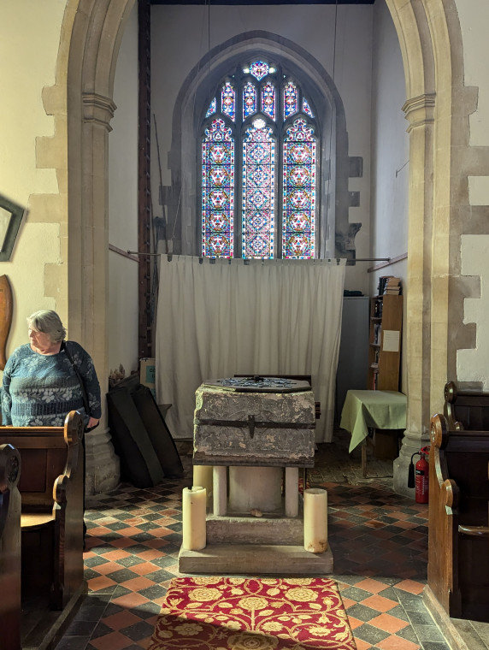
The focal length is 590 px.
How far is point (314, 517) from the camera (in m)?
3.555
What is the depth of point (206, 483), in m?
3.971
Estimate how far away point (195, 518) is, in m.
3.582
